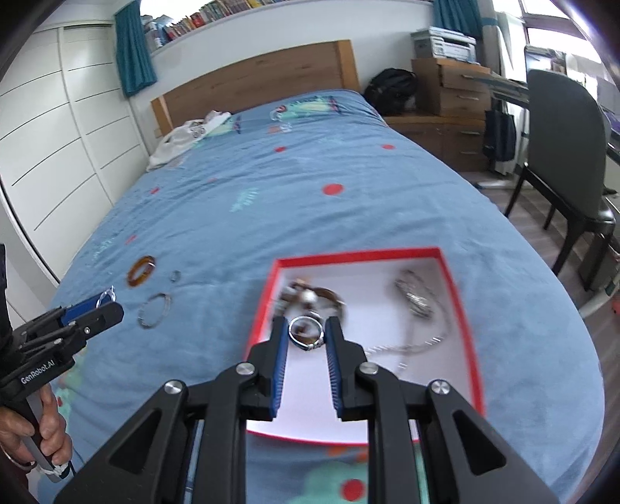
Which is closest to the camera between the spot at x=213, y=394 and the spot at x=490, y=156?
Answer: The spot at x=213, y=394, it seems.
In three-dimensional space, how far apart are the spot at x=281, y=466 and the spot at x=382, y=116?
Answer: Best guess: 161.9 cm.
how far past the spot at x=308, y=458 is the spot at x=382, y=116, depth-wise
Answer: The gap is 108.0 cm.
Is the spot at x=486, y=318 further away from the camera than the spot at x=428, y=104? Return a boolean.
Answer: false
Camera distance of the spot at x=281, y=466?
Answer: It's 15.7 cm away.
